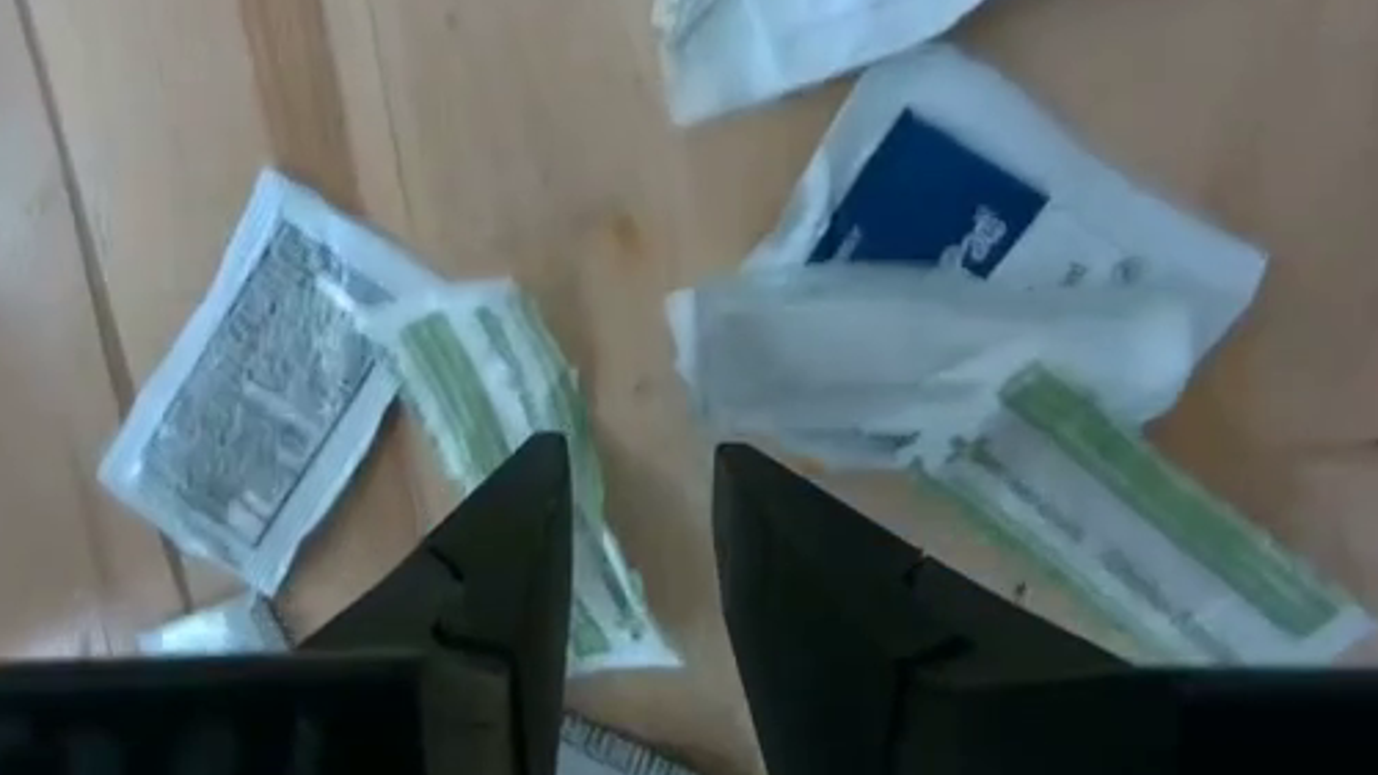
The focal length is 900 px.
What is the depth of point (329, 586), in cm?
13.3
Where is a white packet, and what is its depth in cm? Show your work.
Position in the image: (243, 439)
Endpoints: (182, 334), (371, 440)
Size in pixels = √((371 - 182)² + (440 - 334)²) = 217 px
Actual size ≈ 3.1 cm
Distance from the camera = focal length · actual size / size in pixels = 900 · 3.1 / 217 = 12.9 cm
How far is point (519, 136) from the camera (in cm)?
11.2
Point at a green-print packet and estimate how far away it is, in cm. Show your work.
Position in the image: (1175, 566)
Endpoints: (1103, 617), (1202, 488)
Size in pixels = √((1202 - 1103)² + (617 - 488)²) = 163 px
Actual size ≈ 2.0 cm
Distance from the camera = focal length · actual size / size in pixels = 900 · 2.0 / 163 = 11.0 cm
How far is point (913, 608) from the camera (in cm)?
6.6
